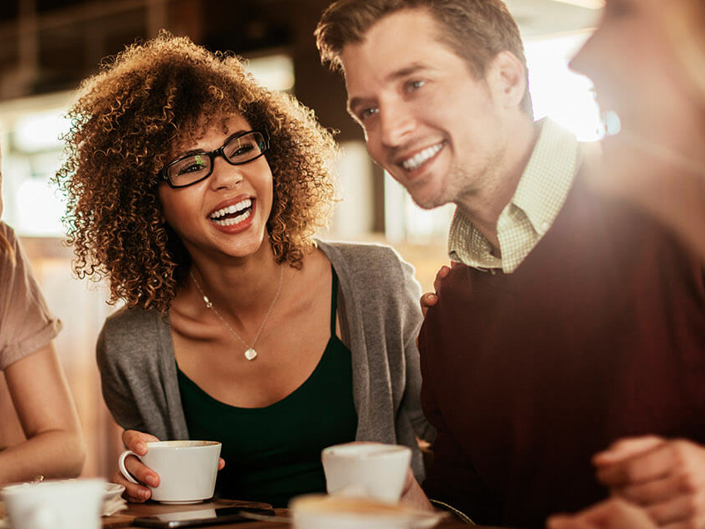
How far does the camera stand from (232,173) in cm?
192

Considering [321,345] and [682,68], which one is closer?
[682,68]

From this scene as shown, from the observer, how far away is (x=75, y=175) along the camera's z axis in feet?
7.03

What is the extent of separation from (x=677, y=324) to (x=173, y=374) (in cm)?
99

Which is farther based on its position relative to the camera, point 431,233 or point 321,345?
point 431,233

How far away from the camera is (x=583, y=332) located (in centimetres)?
143

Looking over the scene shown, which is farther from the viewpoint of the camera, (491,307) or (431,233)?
(431,233)

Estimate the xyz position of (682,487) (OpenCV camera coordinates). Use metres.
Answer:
(0.34, 0.23, 1.01)

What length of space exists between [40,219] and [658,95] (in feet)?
19.2

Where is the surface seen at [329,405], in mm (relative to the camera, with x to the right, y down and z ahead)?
(-47, 281, 1898)

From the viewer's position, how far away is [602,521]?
934mm

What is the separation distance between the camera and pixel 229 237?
1916mm

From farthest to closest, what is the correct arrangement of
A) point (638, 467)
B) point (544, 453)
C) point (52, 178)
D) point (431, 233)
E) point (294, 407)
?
point (431, 233) → point (52, 178) → point (294, 407) → point (544, 453) → point (638, 467)

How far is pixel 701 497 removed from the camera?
1.02 metres

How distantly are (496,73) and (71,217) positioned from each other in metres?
1.05

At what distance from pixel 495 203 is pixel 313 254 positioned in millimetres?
579

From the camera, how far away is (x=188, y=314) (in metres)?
2.05

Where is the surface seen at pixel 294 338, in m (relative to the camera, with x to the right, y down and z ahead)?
(-0.12, 0.15, 1.99)

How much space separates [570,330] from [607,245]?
13 centimetres

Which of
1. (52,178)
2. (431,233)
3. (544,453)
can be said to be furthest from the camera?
(431,233)

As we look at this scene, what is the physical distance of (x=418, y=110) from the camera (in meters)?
1.66

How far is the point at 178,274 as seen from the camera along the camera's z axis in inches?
83.3

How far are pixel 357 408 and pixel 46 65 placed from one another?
495 centimetres
